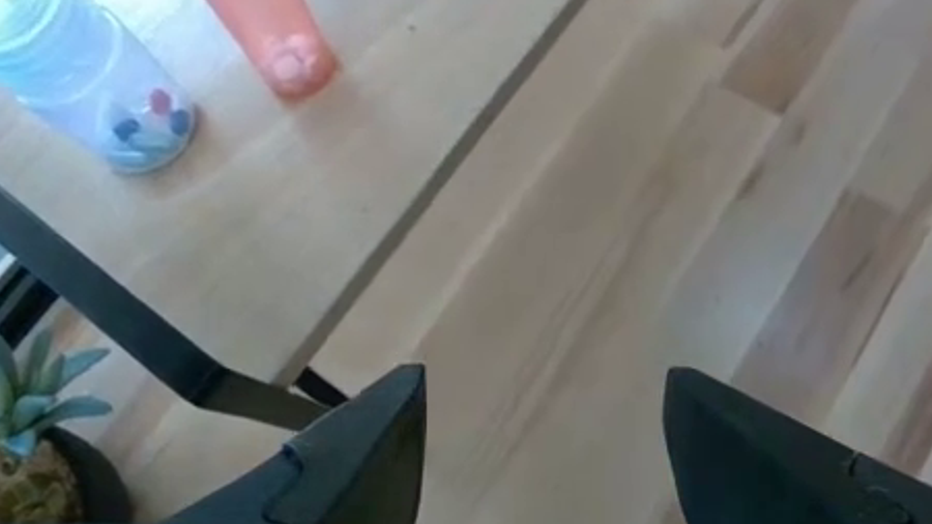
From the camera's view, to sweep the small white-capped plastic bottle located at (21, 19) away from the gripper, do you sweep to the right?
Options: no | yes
no
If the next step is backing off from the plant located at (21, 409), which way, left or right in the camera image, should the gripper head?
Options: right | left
right
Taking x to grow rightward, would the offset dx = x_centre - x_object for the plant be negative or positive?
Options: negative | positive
positive
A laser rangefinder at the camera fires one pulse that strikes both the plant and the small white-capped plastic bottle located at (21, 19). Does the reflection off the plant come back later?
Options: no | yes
yes
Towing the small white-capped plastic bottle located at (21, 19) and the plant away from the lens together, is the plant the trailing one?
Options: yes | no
no
